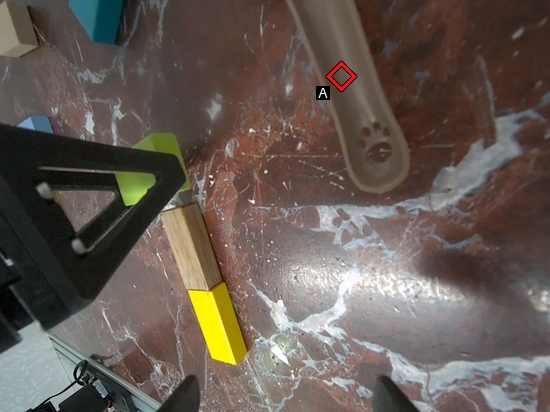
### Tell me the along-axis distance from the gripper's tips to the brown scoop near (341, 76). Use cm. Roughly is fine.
approx. 5 centimetres

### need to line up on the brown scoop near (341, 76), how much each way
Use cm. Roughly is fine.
right 2 centimetres / up 9 centimetres

